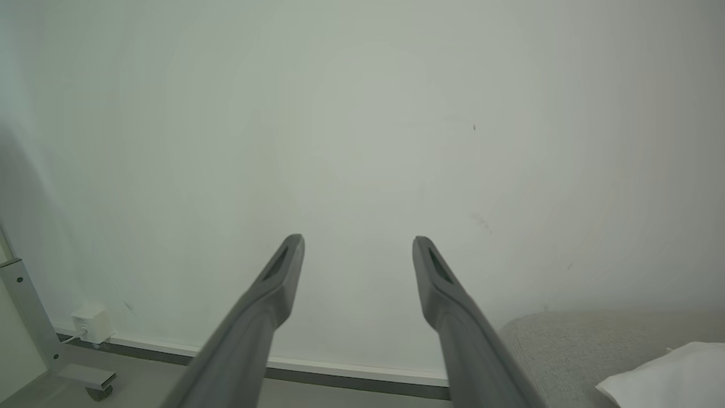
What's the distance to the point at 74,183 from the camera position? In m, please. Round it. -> Approx. 0.66 m
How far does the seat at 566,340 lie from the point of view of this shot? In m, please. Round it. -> Approx. 0.33 m
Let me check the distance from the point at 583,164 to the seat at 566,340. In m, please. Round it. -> Approx. 0.28 m
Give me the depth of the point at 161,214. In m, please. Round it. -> Approx. 0.63 m
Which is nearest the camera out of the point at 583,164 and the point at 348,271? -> The point at 583,164
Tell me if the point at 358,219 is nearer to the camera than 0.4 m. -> Nope
